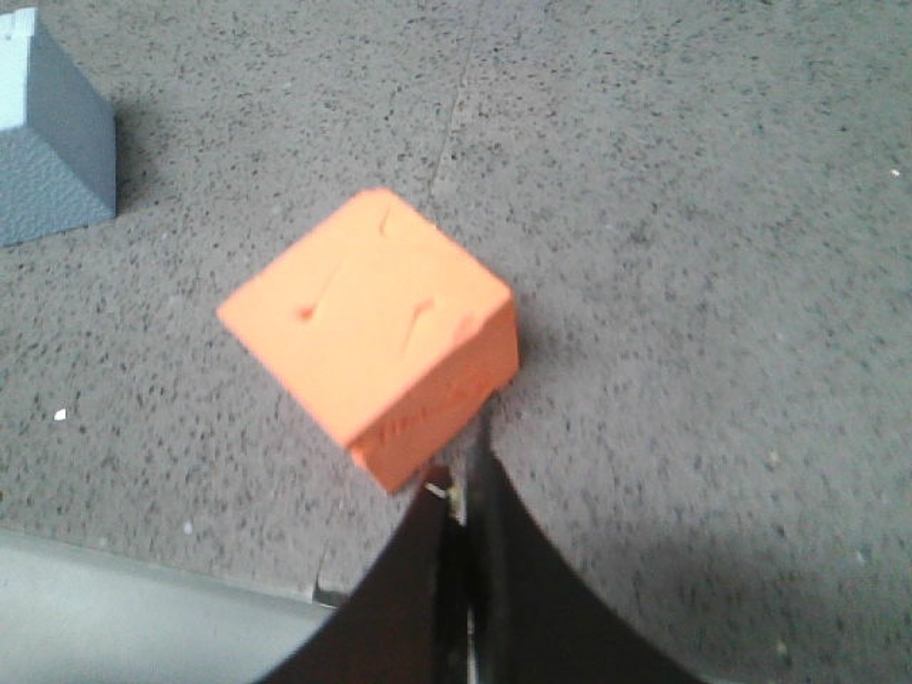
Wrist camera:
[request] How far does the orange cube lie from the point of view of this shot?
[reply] 19.3 centimeters
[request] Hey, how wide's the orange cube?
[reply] 7.8 centimeters
